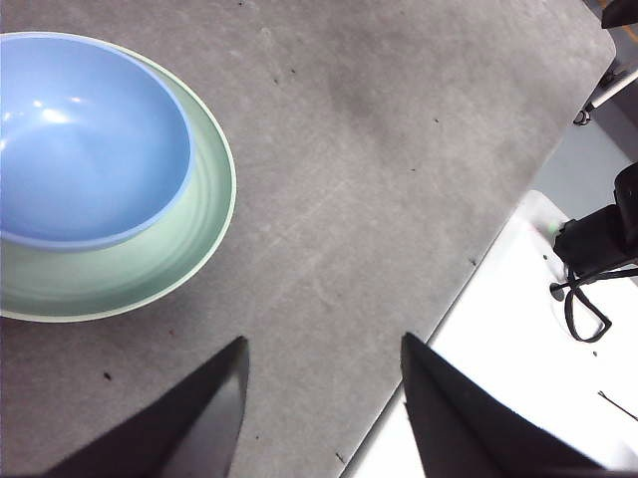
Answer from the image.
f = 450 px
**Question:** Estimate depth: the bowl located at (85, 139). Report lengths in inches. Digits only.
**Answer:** 11.3

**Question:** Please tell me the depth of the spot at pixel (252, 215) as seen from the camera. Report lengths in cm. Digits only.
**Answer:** 35.1

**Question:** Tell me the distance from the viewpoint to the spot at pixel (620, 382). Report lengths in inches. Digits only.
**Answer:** 18.2

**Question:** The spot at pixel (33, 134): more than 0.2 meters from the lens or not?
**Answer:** Yes.

